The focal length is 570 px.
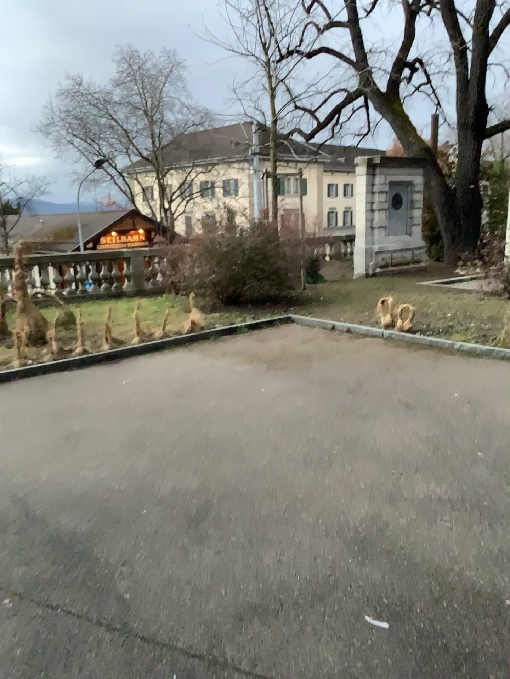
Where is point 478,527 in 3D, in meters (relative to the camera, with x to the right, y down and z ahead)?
(1.08, 0.95, 2.73)

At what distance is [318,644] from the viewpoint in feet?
6.66

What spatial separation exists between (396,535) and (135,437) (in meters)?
2.05

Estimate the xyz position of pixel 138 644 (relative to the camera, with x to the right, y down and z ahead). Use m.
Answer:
(-0.42, 1.14, 2.06)

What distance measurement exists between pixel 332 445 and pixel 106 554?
169 centimetres

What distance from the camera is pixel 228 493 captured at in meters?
3.18

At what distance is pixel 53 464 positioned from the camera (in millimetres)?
3662

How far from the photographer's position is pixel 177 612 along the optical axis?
2221 millimetres

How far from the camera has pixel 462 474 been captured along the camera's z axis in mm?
3283

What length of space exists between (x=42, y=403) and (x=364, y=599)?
350 centimetres

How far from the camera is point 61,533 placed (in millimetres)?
2822

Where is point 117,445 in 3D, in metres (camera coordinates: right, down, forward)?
(-0.95, 0.79, 3.91)

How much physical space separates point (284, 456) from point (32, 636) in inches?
73.7

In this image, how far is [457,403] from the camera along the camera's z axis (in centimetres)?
446

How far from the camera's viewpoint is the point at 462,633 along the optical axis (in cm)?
206

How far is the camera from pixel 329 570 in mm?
2453
